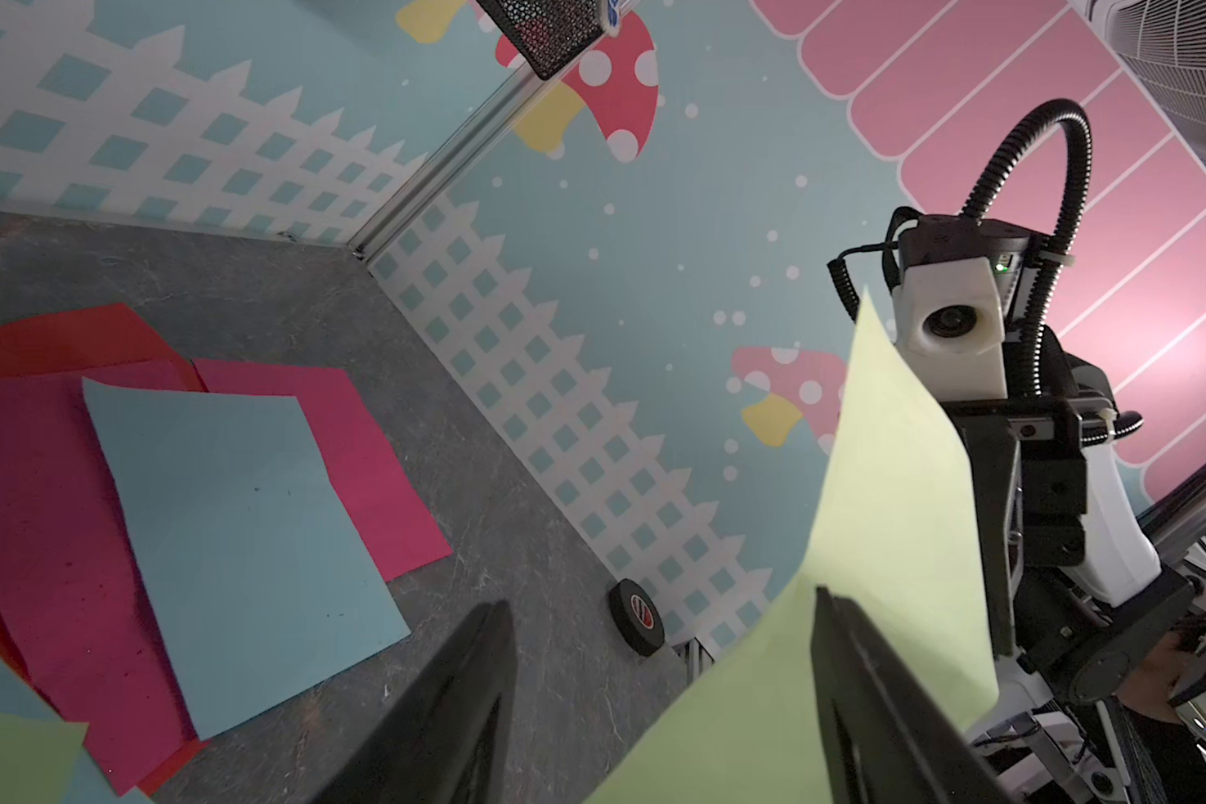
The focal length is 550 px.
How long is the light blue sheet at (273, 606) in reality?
Roughly 208 mm
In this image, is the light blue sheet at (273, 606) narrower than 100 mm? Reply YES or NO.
NO
